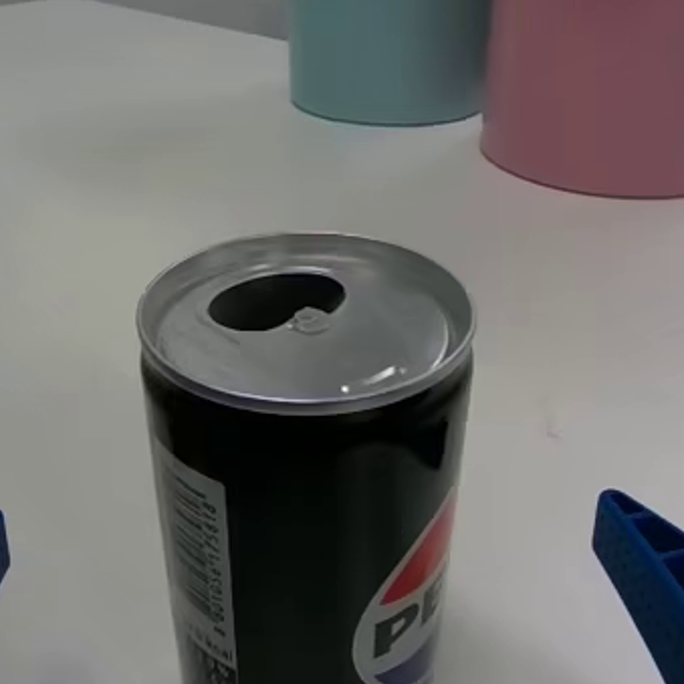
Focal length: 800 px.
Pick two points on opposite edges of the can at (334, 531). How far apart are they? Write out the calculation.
True size ~ 4.6 cm
Edges: (164, 531), (450, 531)
Size in pixels = 450 - 164 = 286 px
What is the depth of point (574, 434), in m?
0.256
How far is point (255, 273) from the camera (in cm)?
13.6
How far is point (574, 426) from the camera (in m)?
0.259
